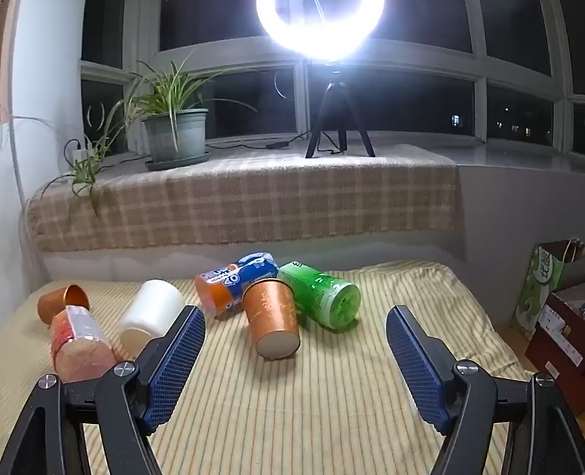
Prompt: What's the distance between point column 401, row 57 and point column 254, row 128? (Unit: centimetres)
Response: 73.5 centimetres

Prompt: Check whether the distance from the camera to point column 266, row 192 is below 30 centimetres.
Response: No

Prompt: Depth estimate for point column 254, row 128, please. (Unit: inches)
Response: 46.8 inches

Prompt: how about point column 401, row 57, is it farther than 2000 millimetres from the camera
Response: No

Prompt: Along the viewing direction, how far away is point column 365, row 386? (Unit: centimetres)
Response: 27.8 centimetres

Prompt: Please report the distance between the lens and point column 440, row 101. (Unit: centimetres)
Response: 115.0 centimetres

